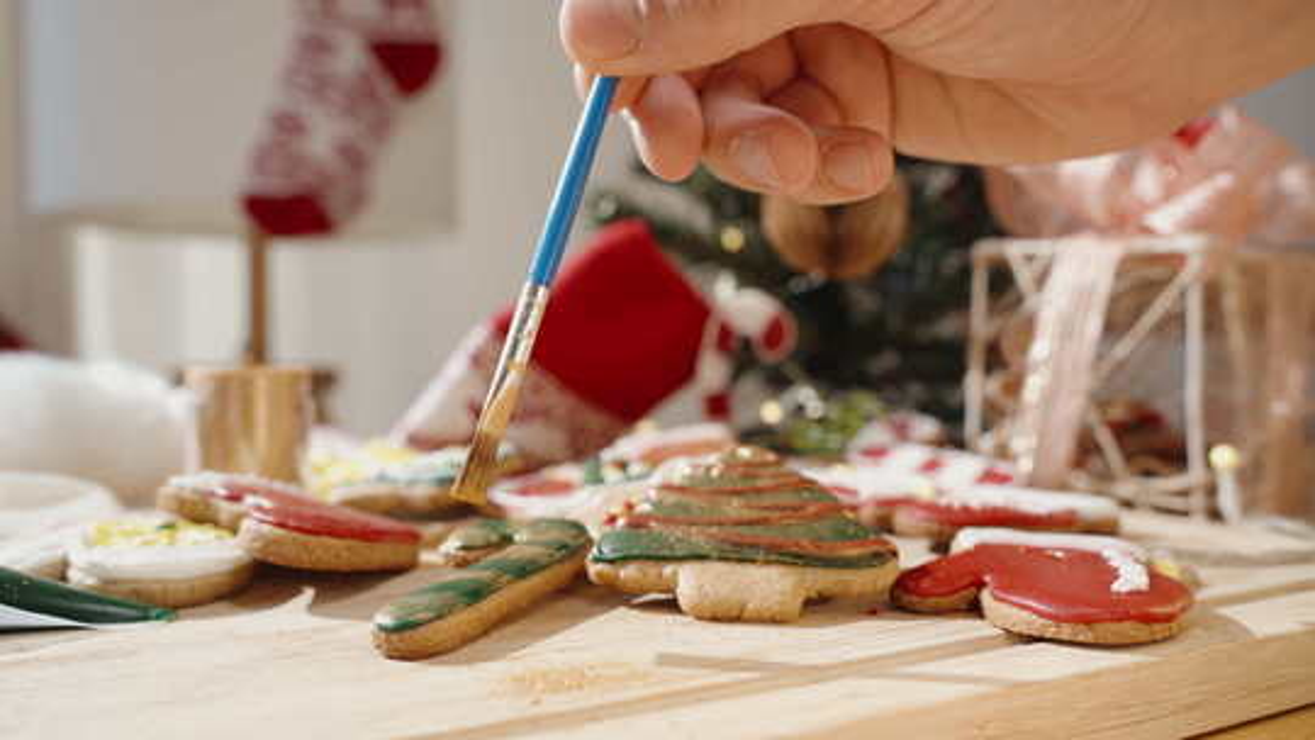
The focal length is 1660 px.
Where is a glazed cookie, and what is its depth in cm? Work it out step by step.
Pixel: (741, 541)
Edge pixels: (602, 534), (894, 551)
Apparent size = sqrt((894 - 602)^2 + (551 - 534)^2) = 292 px
True size: about 7.4 cm
Distance = focal length * true size / apparent size = 1660 * 7.4 / 292 = 42.1 cm
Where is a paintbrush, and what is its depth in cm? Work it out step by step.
Pixel: (532, 298)
Edge pixels: (468, 502), (605, 79)
Apparent size = sqrt((605 - 468)^2 + (502 - 79)^2) = 445 px
True size: about 10.6 cm
Distance = focal length * true size / apparent size = 1660 * 10.6 / 445 = 39.5 cm
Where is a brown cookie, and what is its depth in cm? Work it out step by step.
Pixel: (1050, 587)
Edge pixels: (904, 573), (1192, 602)
Apparent size = sqrt((1192 - 904)^2 + (602 - 573)^2) = 289 px
True size: about 7.1 cm
Distance = focal length * true size / apparent size = 1660 * 7.1 / 289 = 40.8 cm
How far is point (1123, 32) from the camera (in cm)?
41.8
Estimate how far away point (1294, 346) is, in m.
0.625
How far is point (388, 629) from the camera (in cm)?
37.7
